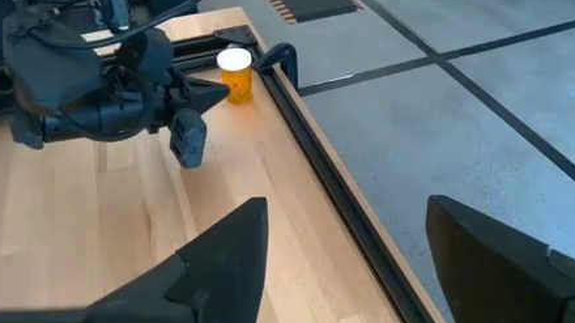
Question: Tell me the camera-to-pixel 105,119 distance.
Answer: About 15.8 in

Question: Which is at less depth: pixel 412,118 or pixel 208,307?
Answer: Pixel 208,307

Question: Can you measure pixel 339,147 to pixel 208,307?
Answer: About 64.1 in

